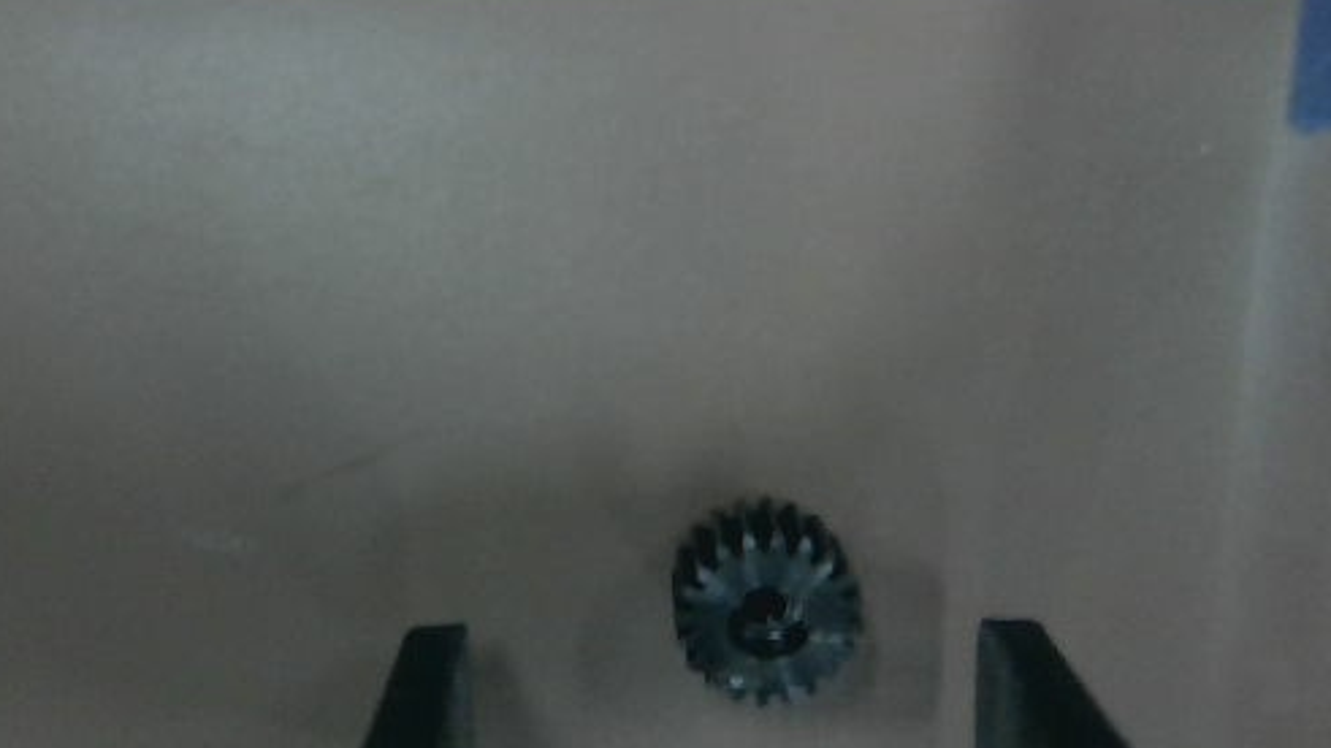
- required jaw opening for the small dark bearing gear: 24 millimeters
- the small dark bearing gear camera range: 164 millimeters
